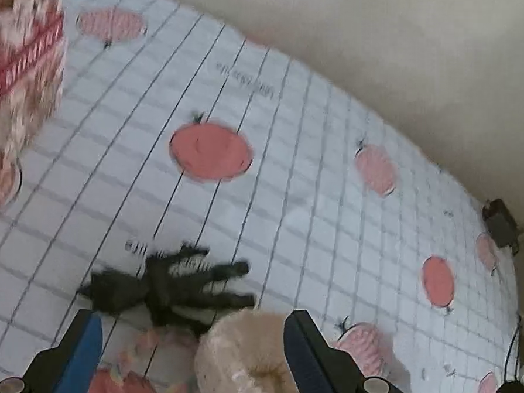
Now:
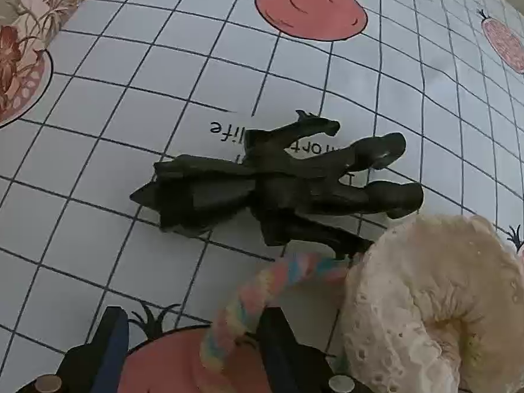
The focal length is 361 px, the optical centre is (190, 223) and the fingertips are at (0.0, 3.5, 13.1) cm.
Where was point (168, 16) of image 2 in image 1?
[107, 149]
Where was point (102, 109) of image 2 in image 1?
[55, 220]
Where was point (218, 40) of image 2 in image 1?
[139, 175]
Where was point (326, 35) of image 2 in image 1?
[216, 175]
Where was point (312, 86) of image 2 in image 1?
[197, 219]
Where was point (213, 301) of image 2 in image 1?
[119, 354]
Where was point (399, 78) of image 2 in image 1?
[264, 210]
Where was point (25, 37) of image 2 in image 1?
[7, 154]
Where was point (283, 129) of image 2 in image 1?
[168, 257]
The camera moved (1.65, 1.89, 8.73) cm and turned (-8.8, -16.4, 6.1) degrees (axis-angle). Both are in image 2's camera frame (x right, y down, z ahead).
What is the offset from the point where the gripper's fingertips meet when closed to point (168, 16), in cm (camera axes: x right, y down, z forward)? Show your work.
Same point in image 1: (107, 149)
Lens distortion: too large to triangulate
Depth by eye: about 17.2 cm
Right of the camera: about -1.2 cm
Down from the camera: about -11.2 cm
Offset = (right, down, depth) - fingertips = (-1.2, -11.2, 17.2) - (0.0, 3.5, 13.1) = (-1.2, -14.7, 4.1) cm
Between the fingers? no
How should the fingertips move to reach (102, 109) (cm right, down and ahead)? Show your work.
Same point in image 1: (55, 220)
Lens distortion: too large to triangulate
Depth by eye: about 15.5 cm
Right of the camera: about -4.0 cm
Down from the camera: about -5.1 cm
Offset = (right, down, depth) - fingertips = (-4.0, -5.1, 15.5) - (0.0, 3.5, 13.1) = (-4.0, -8.6, 2.4) cm
Between the fingers? no
